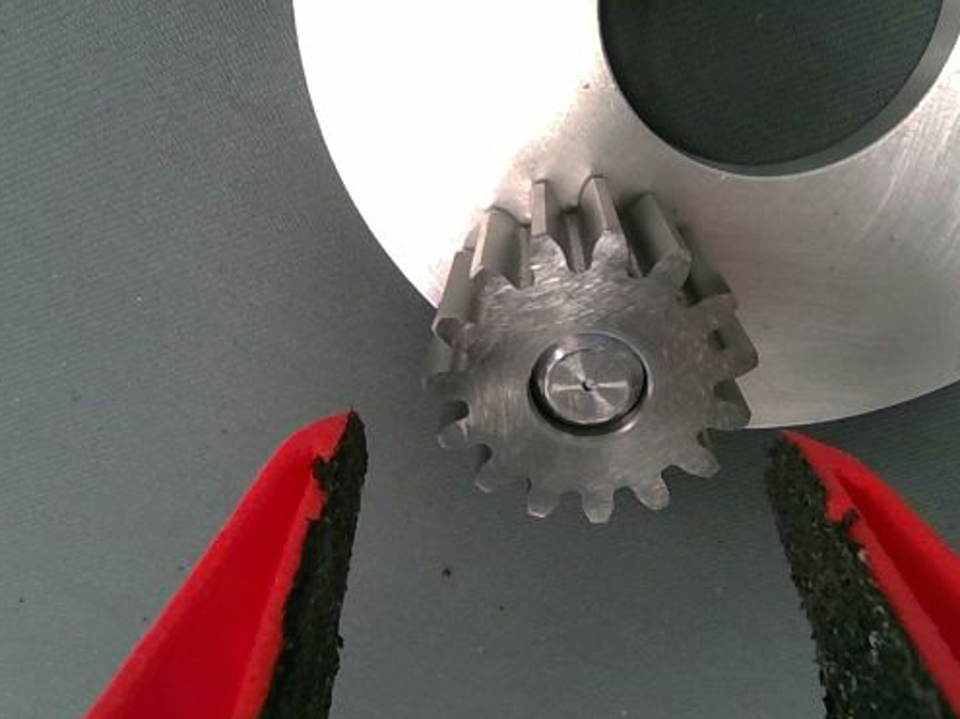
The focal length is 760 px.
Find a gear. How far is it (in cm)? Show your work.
Pixel: (590, 343)
Edges: (478, 233), (667, 466)
Size in the image = sqrt((667 - 478)^2 + (466 - 233)^2) = 300 px
Real size: about 4.0 cm
Distance from the camera = focal length * real size / size in the image = 760 * 4.0 / 300 = 10.1 cm
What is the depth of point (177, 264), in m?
0.13
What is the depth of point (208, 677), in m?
0.06
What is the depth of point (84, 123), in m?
0.12
